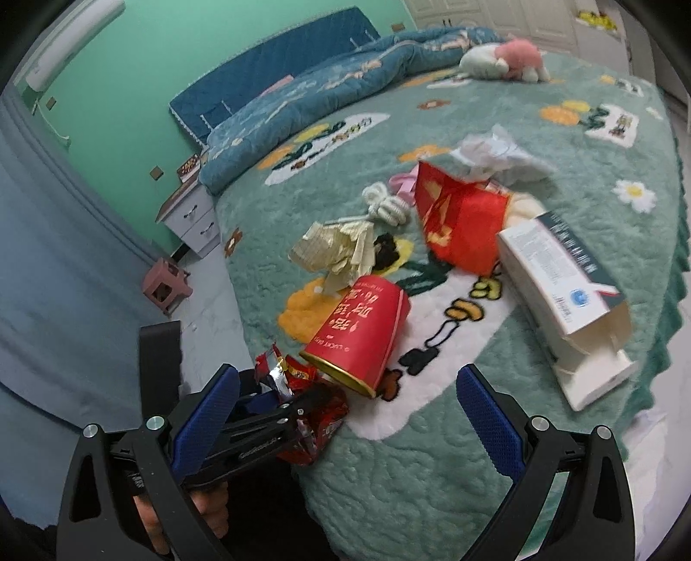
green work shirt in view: No.
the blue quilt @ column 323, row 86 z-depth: 763 mm.
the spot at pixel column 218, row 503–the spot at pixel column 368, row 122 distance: 732 mm.
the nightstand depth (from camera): 1508 mm.
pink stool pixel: column 166, row 286
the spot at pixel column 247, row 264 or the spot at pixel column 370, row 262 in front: The spot at pixel column 370, row 262.
